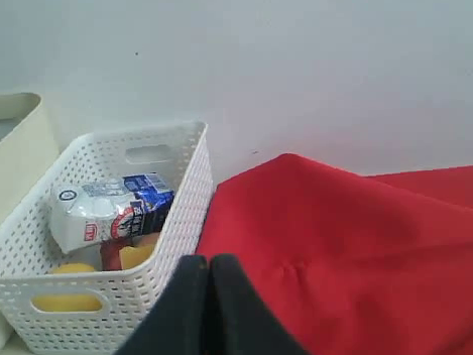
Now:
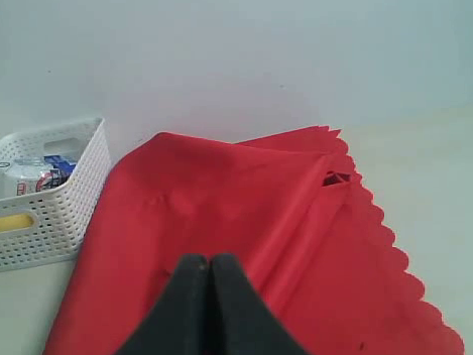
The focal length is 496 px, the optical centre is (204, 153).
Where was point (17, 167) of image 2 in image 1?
[86, 201]
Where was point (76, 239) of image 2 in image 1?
hidden
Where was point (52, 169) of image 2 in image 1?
[134, 201]
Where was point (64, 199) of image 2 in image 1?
[146, 280]
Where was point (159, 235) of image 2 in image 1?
hidden
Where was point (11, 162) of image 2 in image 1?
[79, 191]
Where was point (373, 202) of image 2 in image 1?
out of view
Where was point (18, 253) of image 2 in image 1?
[82, 339]
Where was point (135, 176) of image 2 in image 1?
[250, 219]
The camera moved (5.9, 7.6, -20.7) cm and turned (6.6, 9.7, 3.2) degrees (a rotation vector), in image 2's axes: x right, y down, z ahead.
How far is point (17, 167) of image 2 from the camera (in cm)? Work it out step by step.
In image 1: (86, 201)
Lens distortion: small
Without the rotation = (86, 201) rotated by (-6.6, -9.7, -3.2) degrees = (-6, 274)
Parallax in y = 274 − 167 = 107 px
Pixels from centre = 274 − 153 = 121 px
Depth = (focal length × move down − pixels from centre × move ahead) ÷ parallax = (496 × 7.6 − 121 × (-20.7)) ÷ 107 = (3769.6 − (-2504.7)) ÷ 107 = 6274.3 ÷ 107 = 58.6 cm
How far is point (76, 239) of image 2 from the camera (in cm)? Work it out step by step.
In image 1: hidden, so can't triangulate
Depth by eye ≈ 53.4 cm
